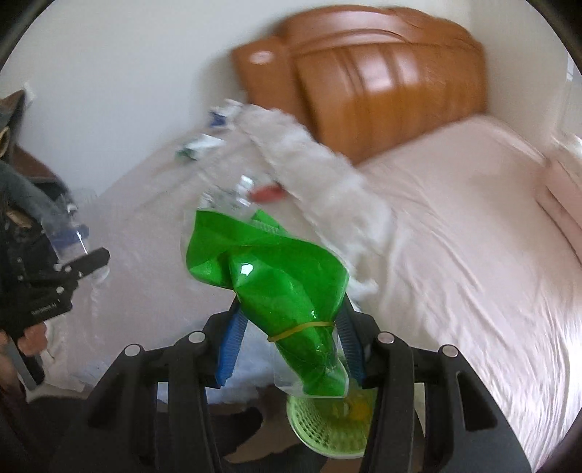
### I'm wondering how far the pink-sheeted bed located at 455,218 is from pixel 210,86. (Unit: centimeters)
83.8 cm

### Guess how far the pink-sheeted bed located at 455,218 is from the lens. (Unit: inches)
21.9 in

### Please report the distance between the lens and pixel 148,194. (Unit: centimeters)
42.3 cm

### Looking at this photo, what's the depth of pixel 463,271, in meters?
0.472 m

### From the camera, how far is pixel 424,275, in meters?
0.496 m

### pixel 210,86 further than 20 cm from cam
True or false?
true

